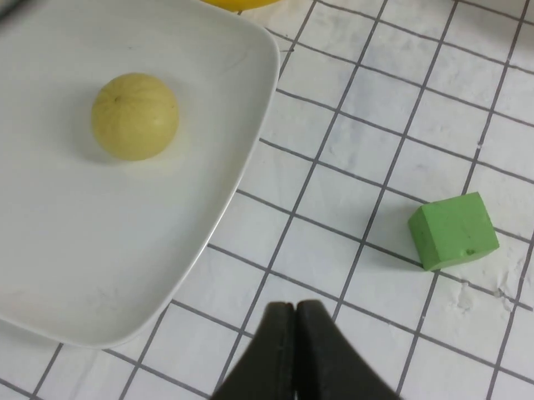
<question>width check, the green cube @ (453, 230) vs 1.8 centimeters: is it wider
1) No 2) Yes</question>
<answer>2</answer>
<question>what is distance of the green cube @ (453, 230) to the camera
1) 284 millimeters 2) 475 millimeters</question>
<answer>1</answer>
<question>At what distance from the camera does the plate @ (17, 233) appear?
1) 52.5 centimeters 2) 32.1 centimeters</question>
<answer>2</answer>
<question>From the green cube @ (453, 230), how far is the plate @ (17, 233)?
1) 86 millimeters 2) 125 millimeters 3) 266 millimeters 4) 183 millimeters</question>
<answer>3</answer>
